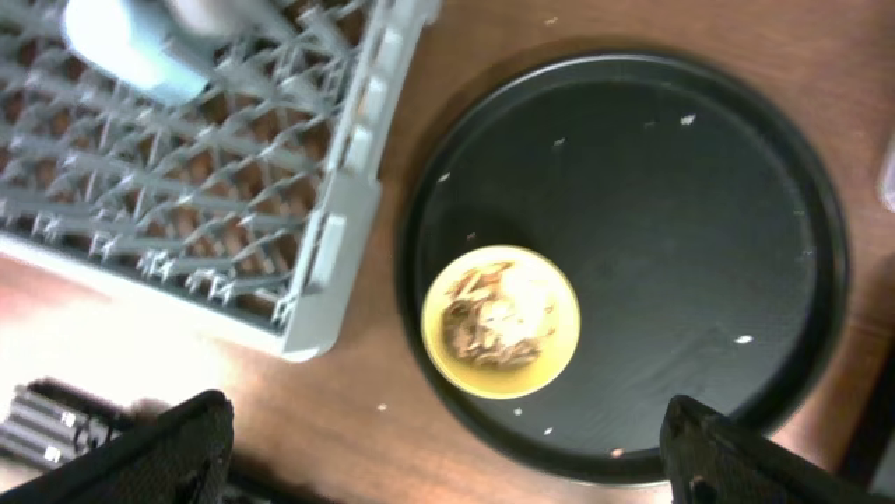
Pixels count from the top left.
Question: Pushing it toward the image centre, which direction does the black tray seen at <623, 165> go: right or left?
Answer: Left

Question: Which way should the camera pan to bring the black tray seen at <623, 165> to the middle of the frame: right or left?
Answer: Right

